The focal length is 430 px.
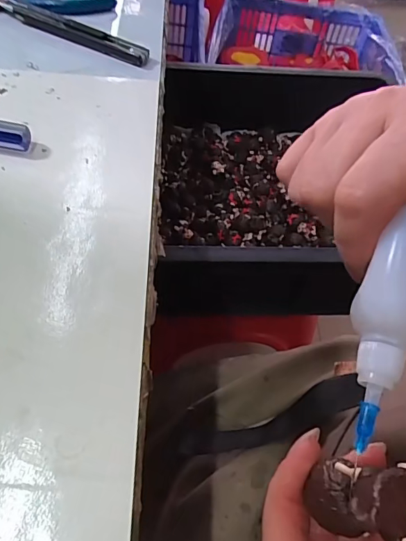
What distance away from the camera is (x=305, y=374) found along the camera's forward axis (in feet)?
1.203

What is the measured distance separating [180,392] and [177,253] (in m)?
0.141

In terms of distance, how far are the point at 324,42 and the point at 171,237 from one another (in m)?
1.129

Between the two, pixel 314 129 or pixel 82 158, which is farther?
pixel 82 158

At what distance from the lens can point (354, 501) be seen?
141mm

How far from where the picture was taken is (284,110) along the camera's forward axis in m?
0.782

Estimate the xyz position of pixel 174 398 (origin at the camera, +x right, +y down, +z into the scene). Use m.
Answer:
(-0.027, 0.123, 0.414)

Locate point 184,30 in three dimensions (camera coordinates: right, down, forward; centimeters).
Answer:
(-5.4, -71.2, 129.7)

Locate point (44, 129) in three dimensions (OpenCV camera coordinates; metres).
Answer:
(-0.097, -0.087, 0.264)

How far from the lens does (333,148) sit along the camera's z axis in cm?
18.3

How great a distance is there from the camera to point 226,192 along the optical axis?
0.649 metres

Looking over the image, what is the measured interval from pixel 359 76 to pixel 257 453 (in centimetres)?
65.8

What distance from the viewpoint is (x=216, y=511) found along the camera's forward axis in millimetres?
287

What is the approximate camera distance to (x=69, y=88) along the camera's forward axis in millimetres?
290

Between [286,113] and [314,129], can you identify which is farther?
[286,113]

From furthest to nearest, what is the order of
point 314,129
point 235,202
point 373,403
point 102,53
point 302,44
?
point 302,44 → point 235,202 → point 102,53 → point 314,129 → point 373,403

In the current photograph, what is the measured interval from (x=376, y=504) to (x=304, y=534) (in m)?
0.035

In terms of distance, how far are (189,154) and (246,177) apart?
0.098 m

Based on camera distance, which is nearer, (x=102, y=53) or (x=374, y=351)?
(x=374, y=351)

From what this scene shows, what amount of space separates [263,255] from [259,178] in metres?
0.249

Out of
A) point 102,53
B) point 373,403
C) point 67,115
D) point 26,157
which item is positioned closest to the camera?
point 373,403

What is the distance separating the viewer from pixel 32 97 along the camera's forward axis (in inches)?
11.17

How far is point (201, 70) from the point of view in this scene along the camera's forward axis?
27.19 inches
